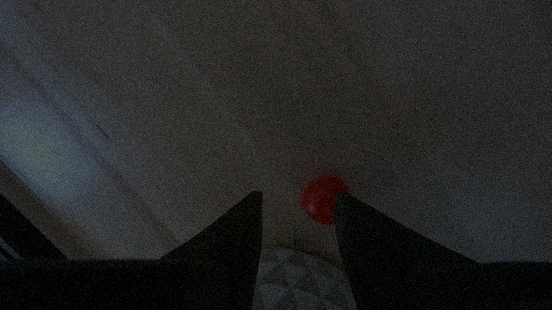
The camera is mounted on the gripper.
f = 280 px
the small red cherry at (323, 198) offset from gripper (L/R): 12 mm right.
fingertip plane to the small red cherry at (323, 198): 26 mm.
